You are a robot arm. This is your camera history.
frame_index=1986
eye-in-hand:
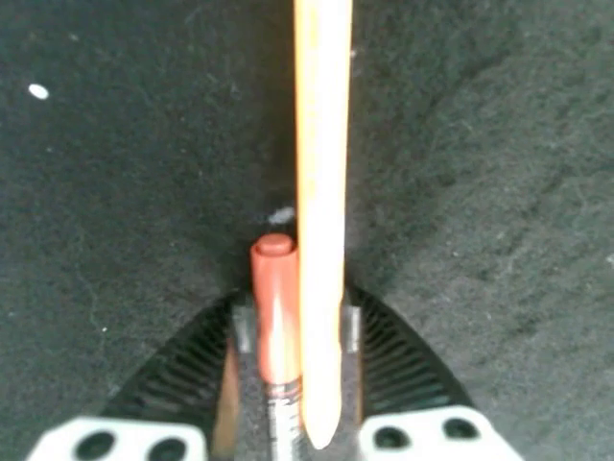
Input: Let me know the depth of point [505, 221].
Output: approximately 11.5 cm
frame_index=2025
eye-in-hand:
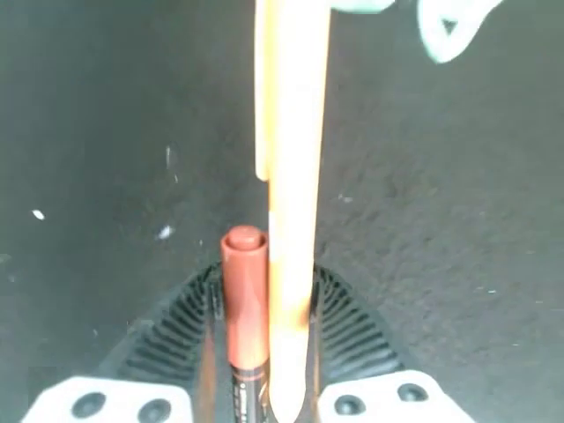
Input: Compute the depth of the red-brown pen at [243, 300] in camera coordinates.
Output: approximately 12.2 cm
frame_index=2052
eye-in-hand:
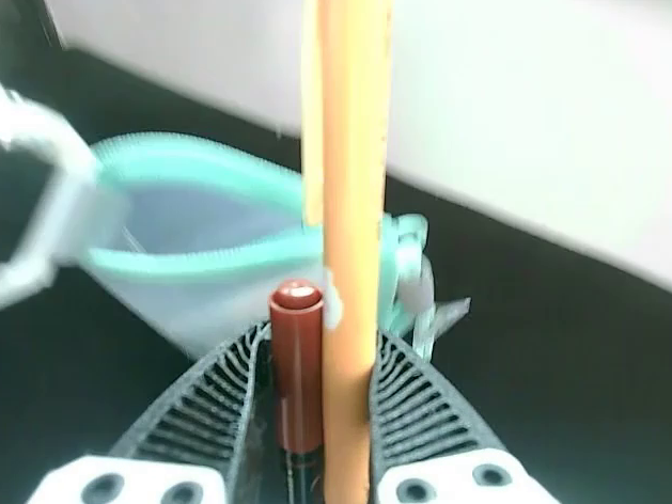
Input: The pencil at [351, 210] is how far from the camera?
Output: approximately 9.5 cm
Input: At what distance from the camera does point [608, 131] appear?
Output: approximately 33.8 cm
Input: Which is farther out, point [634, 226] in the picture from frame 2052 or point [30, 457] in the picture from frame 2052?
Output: point [634, 226] in the picture from frame 2052
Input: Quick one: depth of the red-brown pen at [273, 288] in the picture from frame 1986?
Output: approximately 11.7 cm
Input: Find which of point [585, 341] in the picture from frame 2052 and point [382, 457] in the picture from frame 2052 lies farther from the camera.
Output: point [585, 341] in the picture from frame 2052
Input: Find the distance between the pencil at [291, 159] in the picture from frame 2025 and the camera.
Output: approximately 10.2 cm
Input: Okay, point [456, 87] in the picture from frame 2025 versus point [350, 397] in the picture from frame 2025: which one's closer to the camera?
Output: point [350, 397] in the picture from frame 2025
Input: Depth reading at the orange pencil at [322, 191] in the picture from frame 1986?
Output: approximately 10.5 cm
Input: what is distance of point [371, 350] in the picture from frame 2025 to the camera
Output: approximately 9.3 cm
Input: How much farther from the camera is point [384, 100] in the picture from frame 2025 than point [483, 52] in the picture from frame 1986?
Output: 11.7 cm
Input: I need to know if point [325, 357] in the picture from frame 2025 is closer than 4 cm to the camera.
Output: no
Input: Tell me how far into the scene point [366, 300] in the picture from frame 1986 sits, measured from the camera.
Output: approximately 12.3 cm
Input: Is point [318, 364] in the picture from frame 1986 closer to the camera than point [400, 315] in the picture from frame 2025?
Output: yes
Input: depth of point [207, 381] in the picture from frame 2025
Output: approximately 9.1 cm
